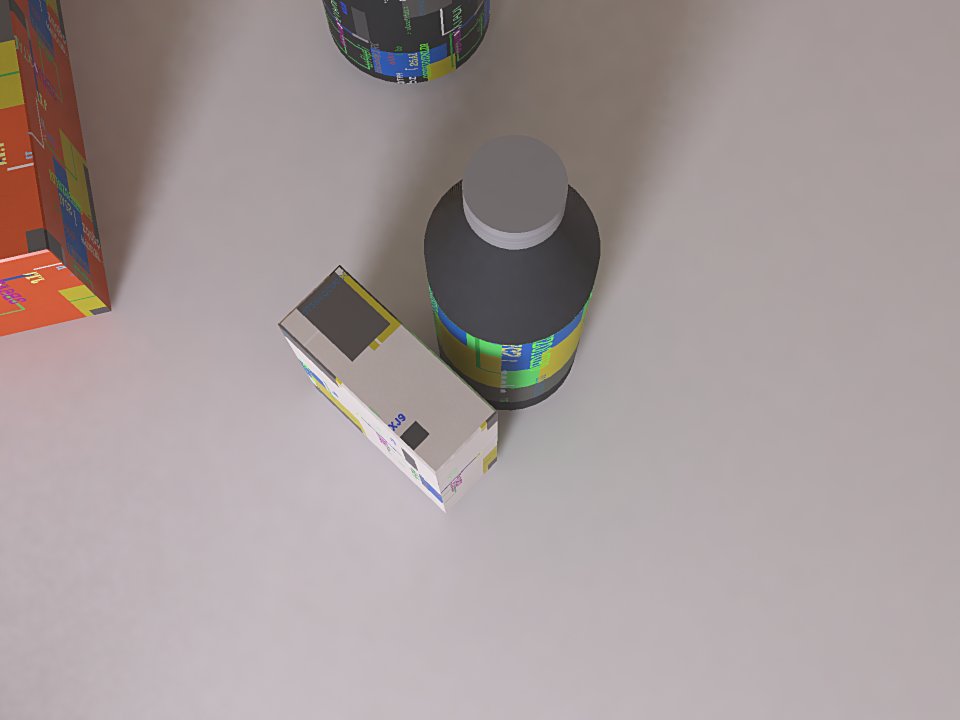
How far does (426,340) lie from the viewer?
493 millimetres

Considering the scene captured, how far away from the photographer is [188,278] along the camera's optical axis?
1.644ft

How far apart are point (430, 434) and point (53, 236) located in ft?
0.542

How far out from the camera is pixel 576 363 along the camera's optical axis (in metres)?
0.490

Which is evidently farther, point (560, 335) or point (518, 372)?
point (518, 372)

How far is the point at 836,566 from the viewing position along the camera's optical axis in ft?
1.533

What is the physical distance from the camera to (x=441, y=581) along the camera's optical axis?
467mm

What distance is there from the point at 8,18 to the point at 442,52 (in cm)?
17.1

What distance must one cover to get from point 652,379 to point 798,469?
0.069 metres

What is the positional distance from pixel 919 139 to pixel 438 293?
25.8 cm

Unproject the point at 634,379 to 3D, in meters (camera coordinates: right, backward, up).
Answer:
(0.064, -0.488, -0.008)

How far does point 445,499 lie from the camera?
1.452 feet

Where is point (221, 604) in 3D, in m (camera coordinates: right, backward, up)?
(-0.102, -0.466, -0.096)

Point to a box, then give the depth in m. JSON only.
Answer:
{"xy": [393, 388], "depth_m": 0.392}

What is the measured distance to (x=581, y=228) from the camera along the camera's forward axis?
367mm

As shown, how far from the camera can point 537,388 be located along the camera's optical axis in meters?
0.457

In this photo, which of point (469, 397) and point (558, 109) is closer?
point (469, 397)

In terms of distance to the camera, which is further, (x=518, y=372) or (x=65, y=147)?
(x=65, y=147)
